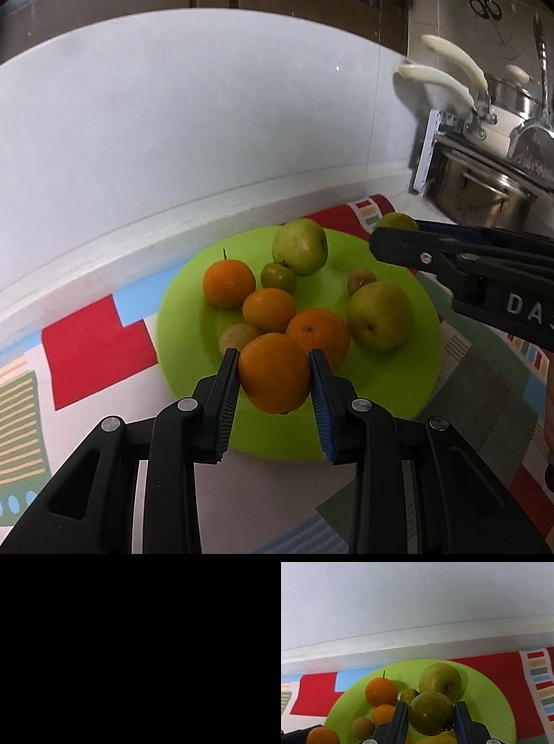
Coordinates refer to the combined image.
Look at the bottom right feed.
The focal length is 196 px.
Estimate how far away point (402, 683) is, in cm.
25.9
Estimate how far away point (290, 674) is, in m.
0.313
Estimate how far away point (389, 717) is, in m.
0.196
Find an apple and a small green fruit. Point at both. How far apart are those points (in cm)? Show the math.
Apple: pixel (439, 679), depth ≈ 20.9 cm
Small green fruit: pixel (432, 713), depth ≈ 10.9 cm
Offset in the image plane ≈ 1.2 cm
Depth offset = 20.9 - 10.9 = 10.0 cm
Distance = sqrt(offset in the image plane^2 + depth offset^2) = sqrt(1.2^2 + 10.0^2) = 10.1 cm
